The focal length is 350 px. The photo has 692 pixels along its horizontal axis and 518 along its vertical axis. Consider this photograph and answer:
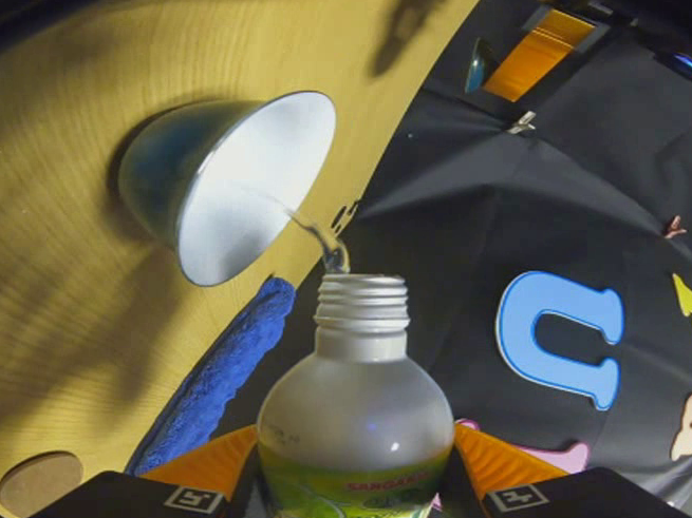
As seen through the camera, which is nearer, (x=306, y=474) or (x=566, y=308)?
(x=306, y=474)

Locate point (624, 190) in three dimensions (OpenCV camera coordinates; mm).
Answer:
(599, -196, 532)

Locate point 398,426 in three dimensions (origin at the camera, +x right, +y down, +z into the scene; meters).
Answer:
(0.014, 0.050, 0.079)

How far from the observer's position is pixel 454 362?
0.538m

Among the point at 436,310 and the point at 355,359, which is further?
the point at 436,310

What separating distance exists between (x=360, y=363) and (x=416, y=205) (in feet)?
1.931

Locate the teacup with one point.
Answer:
[224,189]

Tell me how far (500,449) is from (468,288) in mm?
537

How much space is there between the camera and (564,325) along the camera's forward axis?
1.725ft

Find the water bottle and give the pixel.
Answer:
(356,437)

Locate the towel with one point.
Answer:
(213, 373)

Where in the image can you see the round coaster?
(39, 481)

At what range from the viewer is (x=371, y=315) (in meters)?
0.094

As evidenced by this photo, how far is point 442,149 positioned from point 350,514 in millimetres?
679

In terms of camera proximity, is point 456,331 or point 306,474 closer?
point 306,474

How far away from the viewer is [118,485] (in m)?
0.055

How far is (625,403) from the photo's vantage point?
0.445m

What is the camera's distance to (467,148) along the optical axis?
0.614 meters

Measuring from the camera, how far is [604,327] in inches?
20.30

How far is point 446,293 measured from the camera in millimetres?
604

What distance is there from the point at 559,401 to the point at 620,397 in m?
0.171
